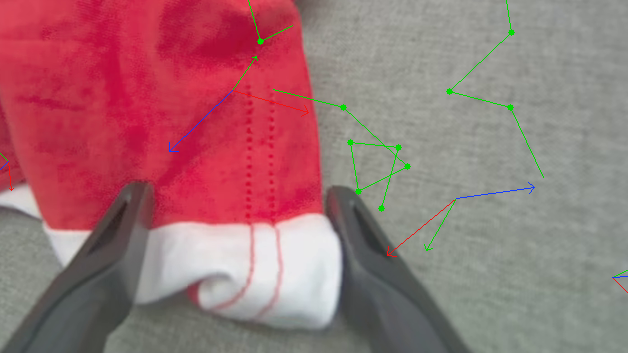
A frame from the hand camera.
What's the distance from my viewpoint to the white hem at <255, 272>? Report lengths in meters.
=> Close to 0.09 m.
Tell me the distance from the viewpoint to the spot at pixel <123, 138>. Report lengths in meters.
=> It's 0.10 m away.
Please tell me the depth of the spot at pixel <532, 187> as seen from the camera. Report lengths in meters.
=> That's 0.10 m.
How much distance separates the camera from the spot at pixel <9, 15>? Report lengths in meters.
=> About 0.09 m from the camera.
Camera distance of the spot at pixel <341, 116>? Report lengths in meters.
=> Somewhere near 0.12 m.
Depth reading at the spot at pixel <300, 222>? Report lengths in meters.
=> It's 0.10 m away.
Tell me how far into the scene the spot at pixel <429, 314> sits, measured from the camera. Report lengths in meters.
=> The spot at pixel <429, 314> sits about 0.08 m away.
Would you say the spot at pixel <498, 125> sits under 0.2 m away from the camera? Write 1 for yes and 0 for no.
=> 1
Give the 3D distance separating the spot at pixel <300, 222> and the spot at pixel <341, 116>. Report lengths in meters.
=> approx 0.03 m
